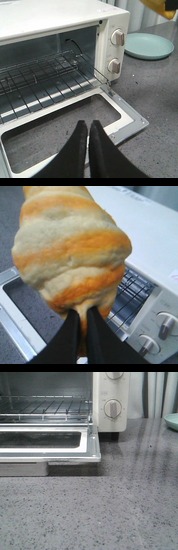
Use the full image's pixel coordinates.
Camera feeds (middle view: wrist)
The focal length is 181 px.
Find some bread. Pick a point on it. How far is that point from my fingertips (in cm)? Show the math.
Where the fingertips would meet: at (85, 320), depth ≈ 11.7 cm
Bread: at (72, 249), depth ≈ 10.7 cm
Ahead = object depth − fingertip depth = 10.7 − 11.7 = -1.0 cm
Right of the fingertips ≈ -0.8 cm
Down from the fingertips ≈ -4.5 cm
Total distance = √(ahead² + right² + down²) = √((-1.0)² + (-0.8)² + (-4.5)²) = 4.7 cm
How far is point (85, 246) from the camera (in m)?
0.108
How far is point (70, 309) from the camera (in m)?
0.109
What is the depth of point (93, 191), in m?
0.380
